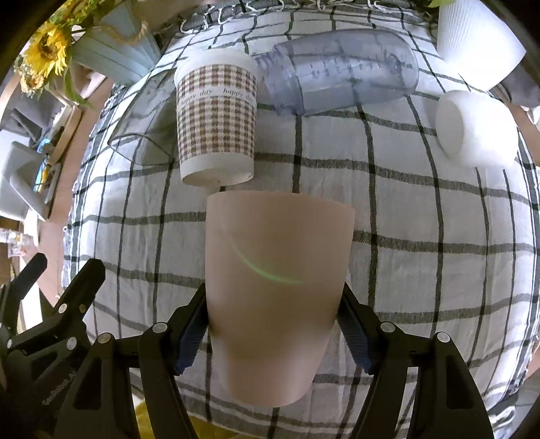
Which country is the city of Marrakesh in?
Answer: Marrakesh is in Morocco.
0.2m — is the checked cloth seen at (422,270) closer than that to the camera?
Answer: yes
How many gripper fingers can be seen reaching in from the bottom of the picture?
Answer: Two fingers
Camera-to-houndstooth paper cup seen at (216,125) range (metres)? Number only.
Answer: 0.118
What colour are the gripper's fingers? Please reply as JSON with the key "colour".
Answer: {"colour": "black"}
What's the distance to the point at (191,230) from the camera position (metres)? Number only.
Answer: 0.162
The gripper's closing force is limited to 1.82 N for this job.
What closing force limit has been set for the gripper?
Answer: 1.82 N
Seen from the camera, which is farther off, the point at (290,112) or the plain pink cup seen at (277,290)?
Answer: point at (290,112)
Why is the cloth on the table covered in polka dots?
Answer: It isn't polka-dotted; the cloth has a checked pattern of dark lines.
